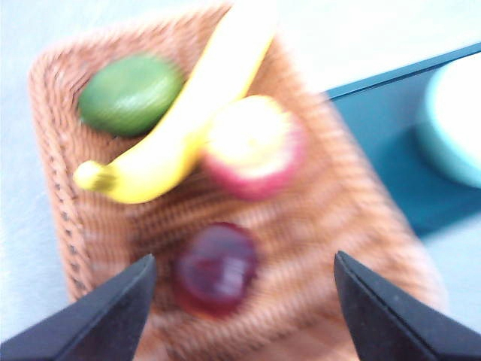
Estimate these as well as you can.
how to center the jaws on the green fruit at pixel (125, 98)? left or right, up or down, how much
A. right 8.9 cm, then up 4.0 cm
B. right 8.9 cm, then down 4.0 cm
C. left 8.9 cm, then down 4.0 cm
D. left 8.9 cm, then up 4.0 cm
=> D
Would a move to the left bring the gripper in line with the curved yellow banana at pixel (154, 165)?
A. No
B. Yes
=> B
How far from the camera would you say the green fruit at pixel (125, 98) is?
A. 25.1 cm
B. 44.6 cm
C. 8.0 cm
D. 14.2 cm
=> A
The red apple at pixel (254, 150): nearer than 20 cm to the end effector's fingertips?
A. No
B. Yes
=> B
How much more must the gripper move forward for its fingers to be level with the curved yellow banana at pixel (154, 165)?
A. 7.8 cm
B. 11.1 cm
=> B
